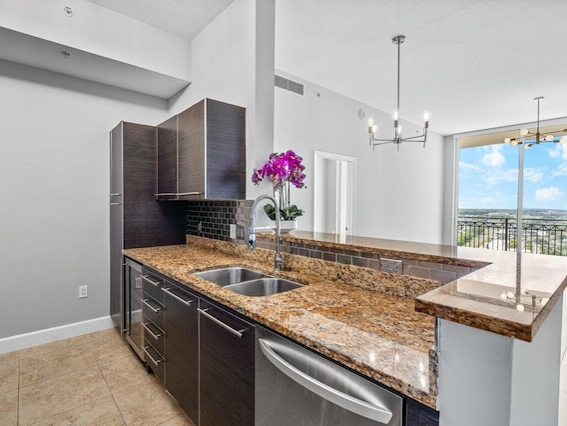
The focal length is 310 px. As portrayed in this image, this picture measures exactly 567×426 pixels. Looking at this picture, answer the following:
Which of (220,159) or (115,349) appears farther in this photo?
(115,349)

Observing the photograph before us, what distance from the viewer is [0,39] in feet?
7.75

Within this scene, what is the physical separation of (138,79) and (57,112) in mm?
807

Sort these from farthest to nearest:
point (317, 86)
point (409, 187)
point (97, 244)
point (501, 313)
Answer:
point (409, 187)
point (317, 86)
point (97, 244)
point (501, 313)

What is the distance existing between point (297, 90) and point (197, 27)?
5.41 feet

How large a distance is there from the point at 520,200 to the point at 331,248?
6.50m

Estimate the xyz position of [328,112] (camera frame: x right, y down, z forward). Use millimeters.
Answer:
(670, -1488, 4682)

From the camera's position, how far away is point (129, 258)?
2.70m

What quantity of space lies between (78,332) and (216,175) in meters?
2.21

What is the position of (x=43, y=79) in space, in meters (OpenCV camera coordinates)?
(-2.21, -1.23, 2.86)

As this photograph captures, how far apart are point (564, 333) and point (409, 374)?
11.8 ft

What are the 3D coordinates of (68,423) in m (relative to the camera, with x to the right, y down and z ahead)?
(-1.30, 1.27, 1.88)

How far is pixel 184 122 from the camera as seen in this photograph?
258cm

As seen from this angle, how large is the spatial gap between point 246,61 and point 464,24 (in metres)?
2.18

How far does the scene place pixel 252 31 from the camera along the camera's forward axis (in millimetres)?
2427

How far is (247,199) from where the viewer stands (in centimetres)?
251

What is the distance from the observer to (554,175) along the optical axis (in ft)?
20.3

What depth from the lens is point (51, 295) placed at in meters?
2.94

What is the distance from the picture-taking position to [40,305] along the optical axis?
9.44 feet

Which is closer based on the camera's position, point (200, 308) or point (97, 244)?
point (200, 308)

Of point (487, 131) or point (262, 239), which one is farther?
point (487, 131)

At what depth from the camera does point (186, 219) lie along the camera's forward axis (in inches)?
132

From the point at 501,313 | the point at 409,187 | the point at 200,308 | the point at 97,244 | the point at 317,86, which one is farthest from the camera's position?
the point at 409,187
